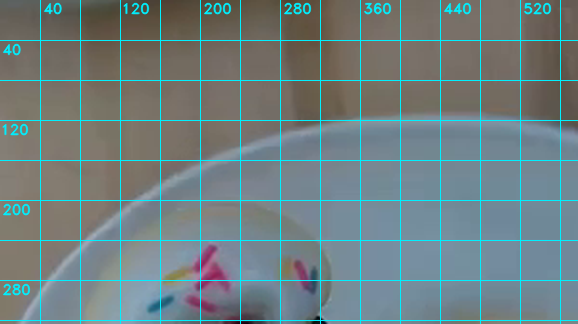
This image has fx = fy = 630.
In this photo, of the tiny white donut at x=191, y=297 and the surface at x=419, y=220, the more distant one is the surface at x=419, y=220.
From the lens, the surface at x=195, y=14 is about 15 cm away.
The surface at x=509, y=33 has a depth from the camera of 14 cm.
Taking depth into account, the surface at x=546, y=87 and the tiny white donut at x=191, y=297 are 9 cm apart.
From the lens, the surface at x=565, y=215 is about 13 cm away.
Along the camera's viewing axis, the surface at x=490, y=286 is 14 cm out.
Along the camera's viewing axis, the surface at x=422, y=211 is 13 cm out.
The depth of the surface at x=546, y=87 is 14 cm.
